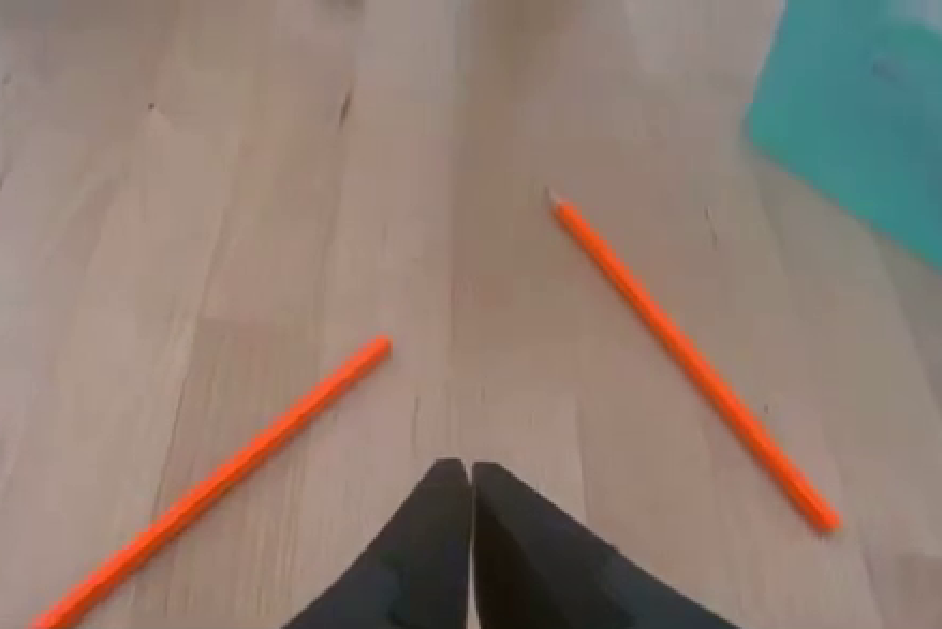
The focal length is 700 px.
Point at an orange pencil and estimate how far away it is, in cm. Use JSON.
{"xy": [807, 501], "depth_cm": 23.5}
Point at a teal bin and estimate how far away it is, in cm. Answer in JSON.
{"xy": [921, 108], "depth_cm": 27.1}
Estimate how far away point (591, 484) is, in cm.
23.8
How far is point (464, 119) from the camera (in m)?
0.33
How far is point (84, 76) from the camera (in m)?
0.33
